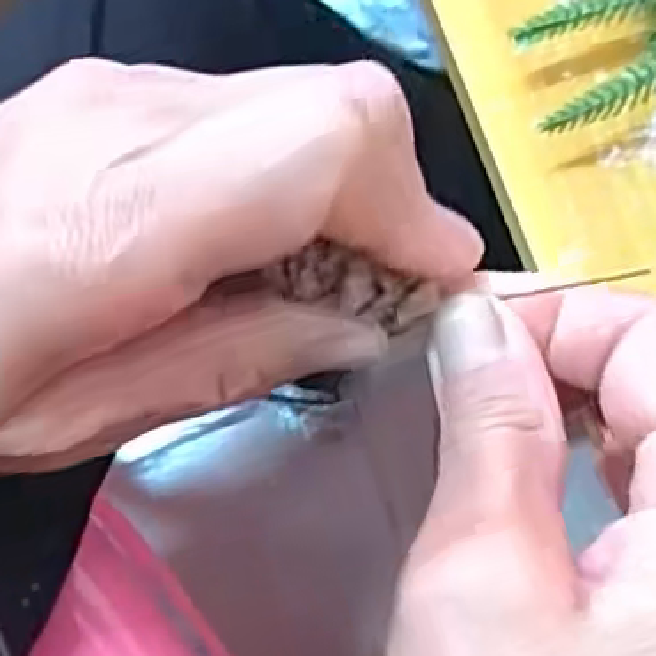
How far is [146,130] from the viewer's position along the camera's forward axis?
0.525 ft

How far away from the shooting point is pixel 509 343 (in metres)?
0.177

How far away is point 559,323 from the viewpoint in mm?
183

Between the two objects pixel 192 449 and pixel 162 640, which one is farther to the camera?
pixel 192 449

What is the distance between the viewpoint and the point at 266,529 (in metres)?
0.782

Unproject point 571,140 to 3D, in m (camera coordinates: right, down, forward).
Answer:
(0.069, -0.053, 0.294)

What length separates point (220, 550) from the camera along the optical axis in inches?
30.74

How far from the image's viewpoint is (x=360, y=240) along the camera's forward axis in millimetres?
167

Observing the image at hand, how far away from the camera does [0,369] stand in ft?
0.534

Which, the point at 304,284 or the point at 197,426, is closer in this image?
the point at 304,284

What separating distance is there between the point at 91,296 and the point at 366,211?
44mm

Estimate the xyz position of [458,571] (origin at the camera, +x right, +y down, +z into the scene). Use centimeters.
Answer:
(1.8, 3.3, 14.1)

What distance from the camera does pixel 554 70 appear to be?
11.72 inches

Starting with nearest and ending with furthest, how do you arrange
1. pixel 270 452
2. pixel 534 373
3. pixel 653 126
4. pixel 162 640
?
pixel 534 373
pixel 653 126
pixel 162 640
pixel 270 452

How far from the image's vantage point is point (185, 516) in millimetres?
786

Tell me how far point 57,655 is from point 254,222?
0.356 meters

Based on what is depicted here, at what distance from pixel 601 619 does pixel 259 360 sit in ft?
0.234

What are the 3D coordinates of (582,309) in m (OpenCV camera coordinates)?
(0.045, -0.003, 0.182)

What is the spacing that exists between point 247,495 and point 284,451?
43 millimetres

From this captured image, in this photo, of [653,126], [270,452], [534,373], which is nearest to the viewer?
[534,373]

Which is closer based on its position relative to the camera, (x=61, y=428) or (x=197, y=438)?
(x=61, y=428)

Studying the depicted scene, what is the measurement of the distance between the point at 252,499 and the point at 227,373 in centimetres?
62.1
